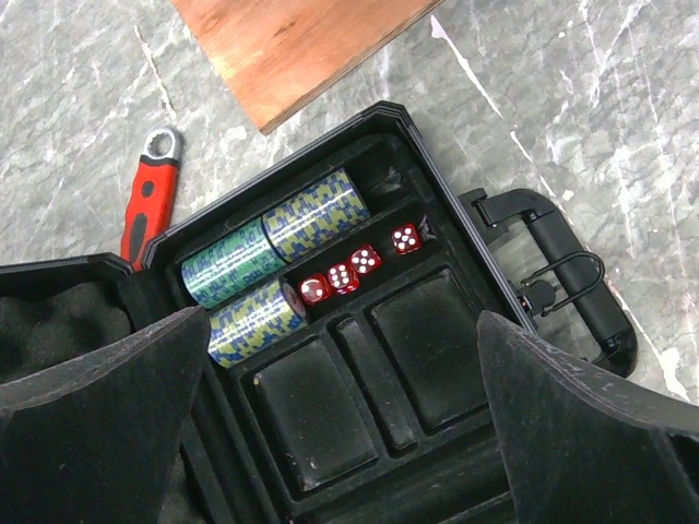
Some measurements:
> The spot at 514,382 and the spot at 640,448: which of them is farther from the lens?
spot at 514,382
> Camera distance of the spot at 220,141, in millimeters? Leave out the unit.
397
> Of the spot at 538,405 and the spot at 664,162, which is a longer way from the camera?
spot at 664,162
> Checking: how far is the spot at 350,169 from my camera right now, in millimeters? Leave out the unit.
335
